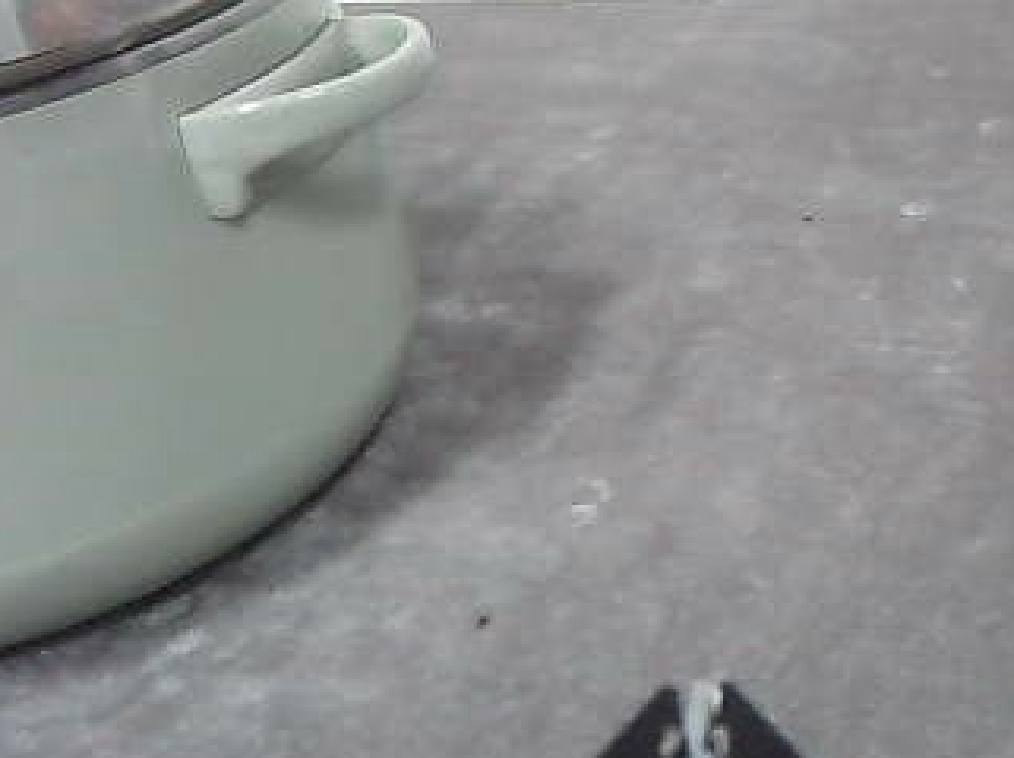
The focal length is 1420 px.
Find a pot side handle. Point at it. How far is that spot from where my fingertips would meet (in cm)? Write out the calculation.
Where the fingertips would meet: at (696, 721), depth ~ 13.4 cm
Pot side handle: at (276, 118), depth ~ 30.9 cm
Forward = object depth - fingertip depth = 30.9 - 13.4 = 17.5 cm
Right of the fingertips ~ -9.1 cm
Down from the fingertips ~ -9.7 cm
Distance = sqrt(forward**2 + right**2 + down**2) = sqrt(17.5**2 + (-9.1)**2 + (-9.7)**2) = 22.0 cm
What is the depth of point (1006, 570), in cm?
34.2
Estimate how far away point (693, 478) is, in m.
0.389
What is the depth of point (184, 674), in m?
0.340
